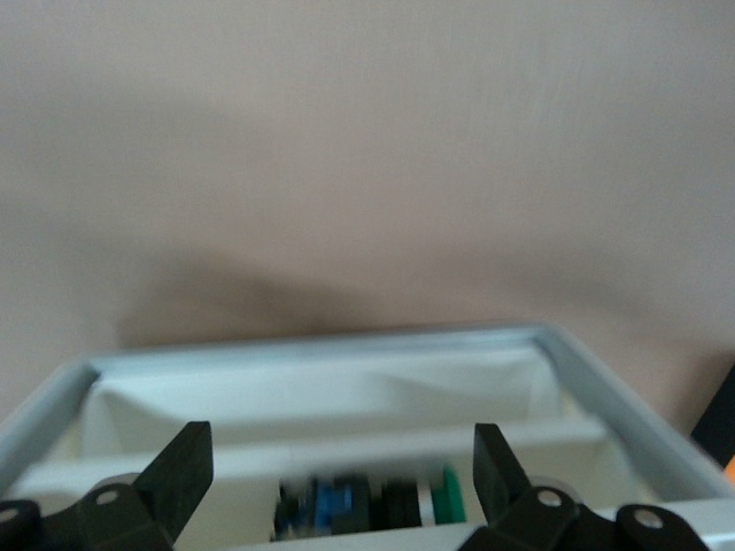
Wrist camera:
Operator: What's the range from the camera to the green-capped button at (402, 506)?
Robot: 17.9cm
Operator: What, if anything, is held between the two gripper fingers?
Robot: The gripper doesn't appear to be holding anything.
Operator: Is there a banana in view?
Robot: No, there is no banana in view.
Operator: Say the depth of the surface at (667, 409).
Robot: 30.7cm
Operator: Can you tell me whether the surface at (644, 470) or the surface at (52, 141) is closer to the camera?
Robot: the surface at (644, 470)
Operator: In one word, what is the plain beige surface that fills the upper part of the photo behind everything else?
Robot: Wall
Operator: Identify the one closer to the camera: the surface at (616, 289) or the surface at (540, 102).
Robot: the surface at (540, 102)
